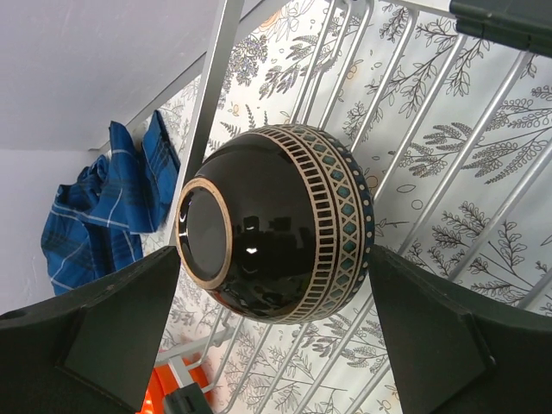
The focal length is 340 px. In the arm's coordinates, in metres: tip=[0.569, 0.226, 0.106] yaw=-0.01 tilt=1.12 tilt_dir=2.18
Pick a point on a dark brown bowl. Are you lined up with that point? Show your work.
Dark brown bowl: at (276, 224)
Going straight down, the gripper lands at: (273, 254)
Error right in the image ≈ 0.008 m
Error up in the image ≈ 0.013 m
Image right, in the arm's axes = (cos(yaw), sin(yaw)) = (cos(-0.01), sin(-0.01)) = (1.000, -0.010)
Image up, in the arm's axes = (-sin(yaw), cos(yaw)) = (0.010, 1.000)
Move = error right * image right + error up * image up = 0.008 * (1.000, -0.010) + 0.013 * (0.010, 1.000) = (0.008, 0.013) m
New position = tip + move = (0.569, 0.226) + (0.008, 0.013) = (0.577, 0.239) m
Length of the move = sqrt(0.008^2 + 0.013^2) = 0.015 m
Lined up (within 0.02 m)? 0.015 < 0.02, so yes
